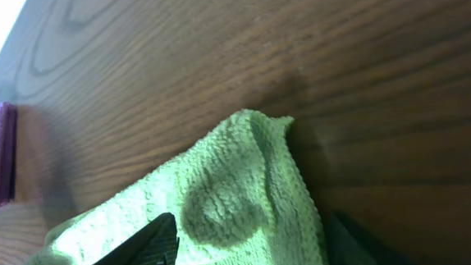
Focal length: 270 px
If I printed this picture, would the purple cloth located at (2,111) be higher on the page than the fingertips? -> Yes.
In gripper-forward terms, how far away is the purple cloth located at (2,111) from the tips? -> Around 25.6 cm forward.
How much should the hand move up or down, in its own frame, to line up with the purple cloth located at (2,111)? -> The up/down move of the end effector in its own frame that lines it up with the purple cloth located at (2,111) is 4.5 cm down.
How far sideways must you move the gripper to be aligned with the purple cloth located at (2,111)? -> 32.8 cm left to line up with the purple cloth located at (2,111).
